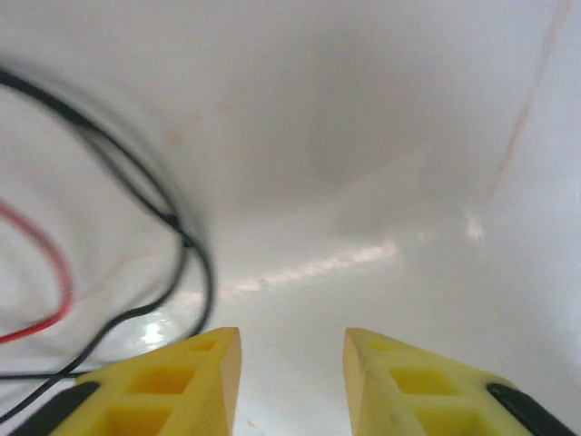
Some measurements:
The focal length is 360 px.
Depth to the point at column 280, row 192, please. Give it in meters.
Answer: 0.118 meters
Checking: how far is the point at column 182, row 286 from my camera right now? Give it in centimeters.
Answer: 13.5 centimeters
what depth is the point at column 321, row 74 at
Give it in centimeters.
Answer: 10.3 centimeters
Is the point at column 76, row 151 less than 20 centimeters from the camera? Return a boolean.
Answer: True
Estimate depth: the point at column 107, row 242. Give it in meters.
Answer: 0.130 meters
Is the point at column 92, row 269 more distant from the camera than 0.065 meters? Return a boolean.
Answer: True
